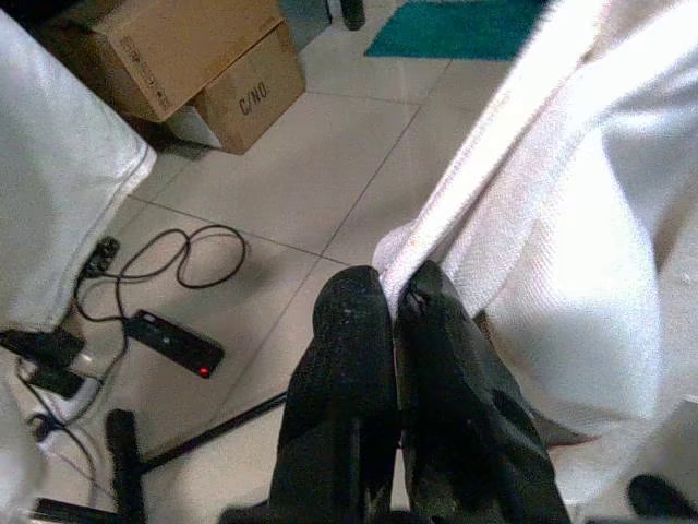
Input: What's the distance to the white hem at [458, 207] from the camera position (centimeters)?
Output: 7.6
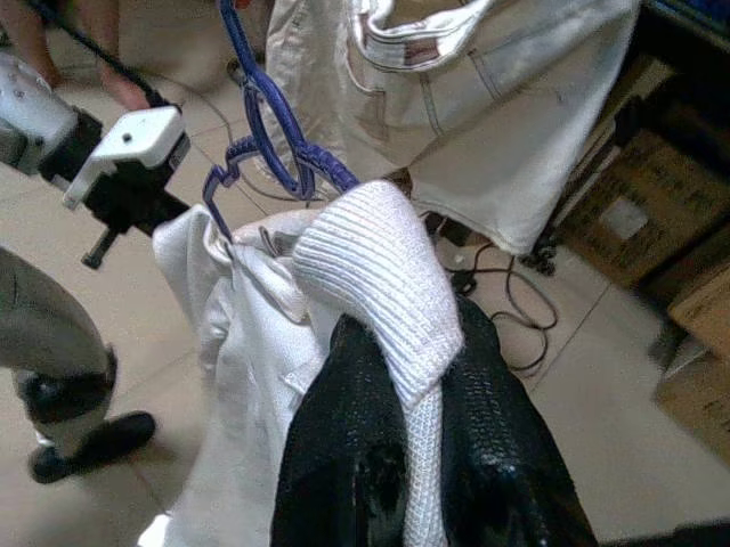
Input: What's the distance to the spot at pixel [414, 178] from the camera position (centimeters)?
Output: 73.9
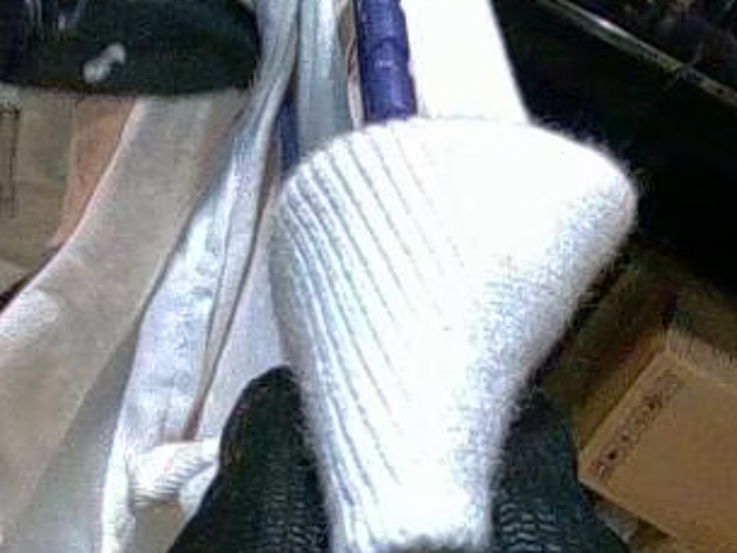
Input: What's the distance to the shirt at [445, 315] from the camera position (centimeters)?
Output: 6.7
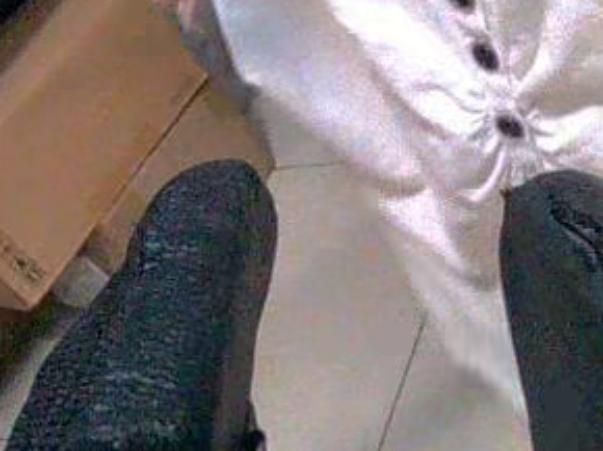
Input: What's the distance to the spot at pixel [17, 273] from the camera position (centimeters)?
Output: 107.1
